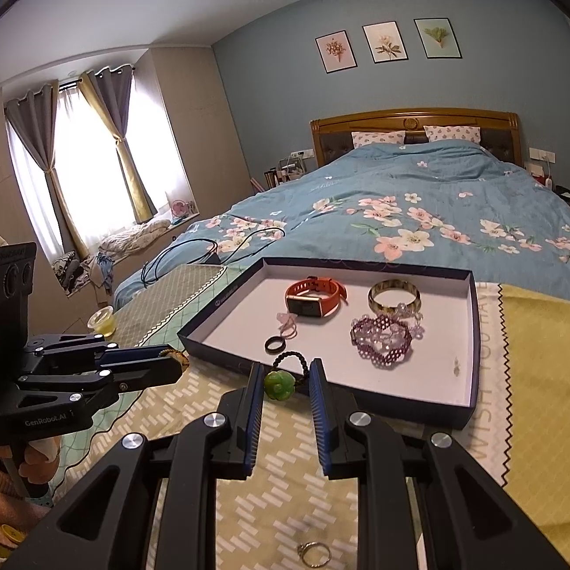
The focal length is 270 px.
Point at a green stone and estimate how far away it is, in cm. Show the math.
Location: (279, 382)
Edge pixels: (279, 370), (279, 400)
Span in the image = 400 - 370 = 30 px
Real span ~ 1.4 cm
Distance from the camera = focal length * real span / span in the image = 270 * 1.4 / 30 = 12.6 cm
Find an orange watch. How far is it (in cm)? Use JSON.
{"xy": [304, 305], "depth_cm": 30.6}
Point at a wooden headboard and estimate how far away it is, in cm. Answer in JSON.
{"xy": [333, 143], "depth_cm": 206.0}
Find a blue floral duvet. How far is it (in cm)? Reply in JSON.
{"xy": [445, 204], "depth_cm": 76.5}
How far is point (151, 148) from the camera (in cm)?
215.7
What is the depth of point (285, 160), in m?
2.510
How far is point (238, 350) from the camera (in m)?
0.297
